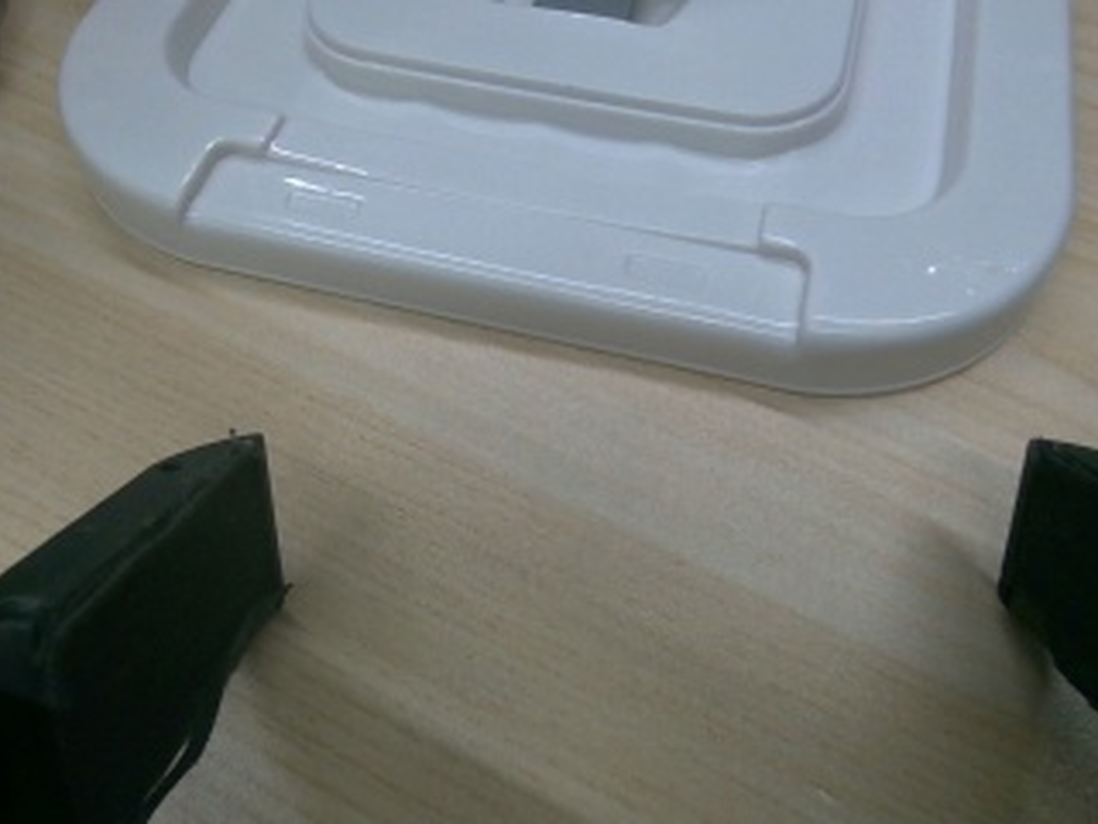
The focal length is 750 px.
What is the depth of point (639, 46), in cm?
12.8
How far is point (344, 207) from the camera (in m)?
0.113
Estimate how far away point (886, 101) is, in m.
0.129
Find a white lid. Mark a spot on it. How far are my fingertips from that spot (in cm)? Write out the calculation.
Where the fingertips would meet: at (630, 455), depth: about 11.2 cm
White lid: at (585, 156), depth: about 12.4 cm
Ahead = object depth - fingertip depth = 12.4 - 11.2 = 1.2 cm
Right of the fingertips: about -0.7 cm
Down from the fingertips: about -4.9 cm
Total distance = sqrt(ahead^2 + right^2 + down^2) = sqrt(1.2^2 + (-0.7)^2 + (-4.9)^2) = 5.1 cm
